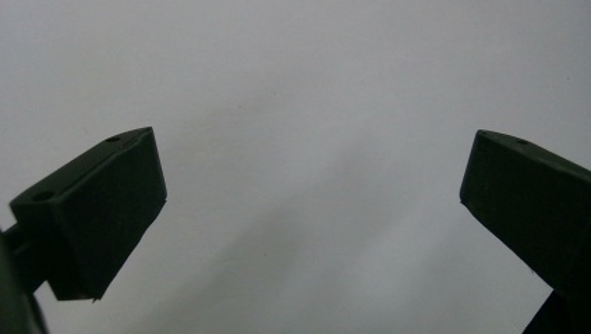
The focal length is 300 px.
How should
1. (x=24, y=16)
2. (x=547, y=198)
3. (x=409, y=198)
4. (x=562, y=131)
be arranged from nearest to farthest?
1. (x=547, y=198)
2. (x=409, y=198)
3. (x=562, y=131)
4. (x=24, y=16)

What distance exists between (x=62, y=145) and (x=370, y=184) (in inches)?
6.70

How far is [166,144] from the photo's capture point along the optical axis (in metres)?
0.169

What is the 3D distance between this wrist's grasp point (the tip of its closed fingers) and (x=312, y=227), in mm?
57

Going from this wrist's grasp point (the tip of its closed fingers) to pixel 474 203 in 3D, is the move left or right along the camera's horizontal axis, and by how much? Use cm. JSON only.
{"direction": "right", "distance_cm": 4.5}

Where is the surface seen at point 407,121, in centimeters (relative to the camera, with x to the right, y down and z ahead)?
(6.8, -2.8, 18.3)

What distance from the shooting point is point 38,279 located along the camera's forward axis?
0.188ft

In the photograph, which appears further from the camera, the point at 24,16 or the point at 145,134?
the point at 24,16

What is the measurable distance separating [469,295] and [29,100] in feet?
0.856

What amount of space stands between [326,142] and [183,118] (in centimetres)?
8.5

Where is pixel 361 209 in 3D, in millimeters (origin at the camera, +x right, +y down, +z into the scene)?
(34, 22, 157)

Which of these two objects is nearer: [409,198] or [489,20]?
[409,198]

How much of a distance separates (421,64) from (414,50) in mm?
13

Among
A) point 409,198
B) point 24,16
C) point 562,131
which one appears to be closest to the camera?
point 409,198

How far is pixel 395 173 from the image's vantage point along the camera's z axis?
16.7 centimetres

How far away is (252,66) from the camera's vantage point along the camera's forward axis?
0.196 meters

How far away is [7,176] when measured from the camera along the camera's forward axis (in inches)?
6.15

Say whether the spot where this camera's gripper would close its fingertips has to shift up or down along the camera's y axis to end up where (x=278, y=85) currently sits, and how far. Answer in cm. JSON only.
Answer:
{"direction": "up", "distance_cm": 4.7}

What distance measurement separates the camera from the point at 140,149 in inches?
3.06

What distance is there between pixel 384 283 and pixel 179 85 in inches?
6.36

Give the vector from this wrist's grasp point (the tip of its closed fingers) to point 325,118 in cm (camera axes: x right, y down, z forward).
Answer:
(1.3, -2.4, 7.3)

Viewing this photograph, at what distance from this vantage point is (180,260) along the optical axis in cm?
14.2

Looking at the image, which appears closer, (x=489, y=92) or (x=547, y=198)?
(x=547, y=198)

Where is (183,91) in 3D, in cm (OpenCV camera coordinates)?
(-6.9, -4.7, 18.5)

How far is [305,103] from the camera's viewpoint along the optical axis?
18.5 centimetres

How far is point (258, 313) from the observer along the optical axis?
134mm

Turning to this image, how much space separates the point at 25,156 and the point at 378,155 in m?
0.193
